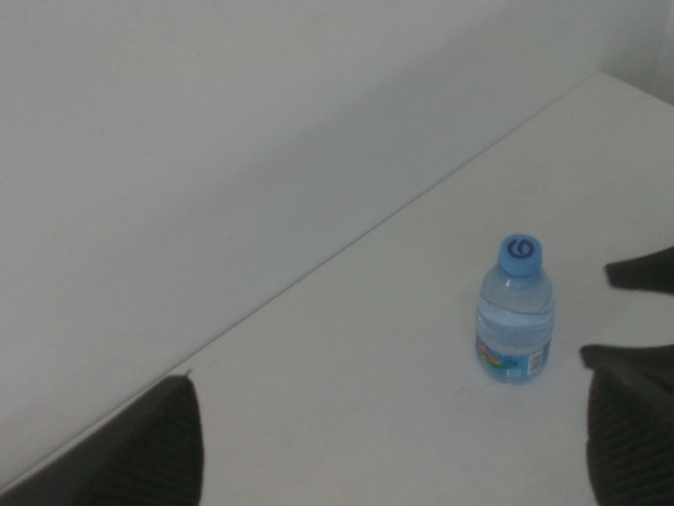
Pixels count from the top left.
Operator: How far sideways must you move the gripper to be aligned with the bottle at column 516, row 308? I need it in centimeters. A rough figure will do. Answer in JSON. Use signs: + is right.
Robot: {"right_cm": 11}
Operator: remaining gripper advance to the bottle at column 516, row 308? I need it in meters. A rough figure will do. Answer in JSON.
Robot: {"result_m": 0.35}
